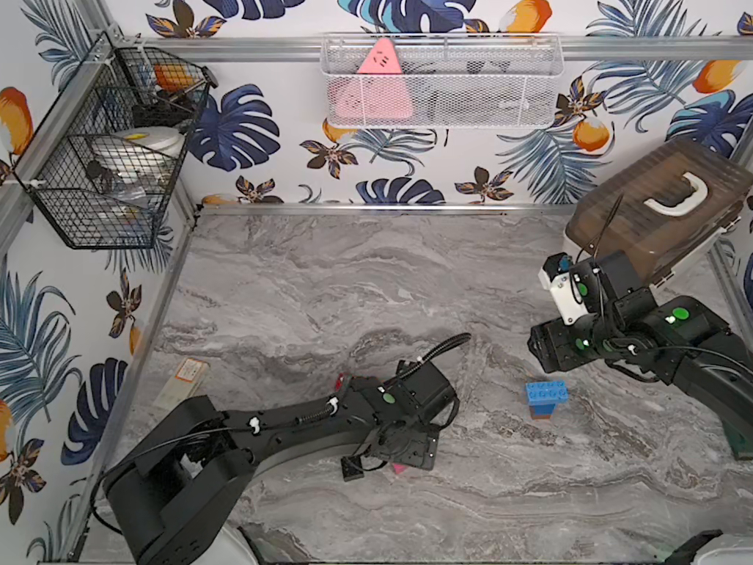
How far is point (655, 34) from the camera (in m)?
0.954
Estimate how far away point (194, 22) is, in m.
0.937
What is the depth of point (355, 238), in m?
1.194
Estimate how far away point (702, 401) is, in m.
0.527
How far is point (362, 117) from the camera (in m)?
0.924
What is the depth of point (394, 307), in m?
1.079
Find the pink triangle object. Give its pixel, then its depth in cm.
(379, 86), 93.8 cm
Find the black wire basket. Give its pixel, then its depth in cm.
(103, 169), 83.8 cm
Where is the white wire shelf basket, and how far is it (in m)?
(441, 79), 1.038 m
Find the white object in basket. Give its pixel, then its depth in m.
(141, 160), 0.825 m
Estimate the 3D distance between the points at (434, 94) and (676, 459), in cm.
73.7
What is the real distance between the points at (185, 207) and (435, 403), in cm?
81.3
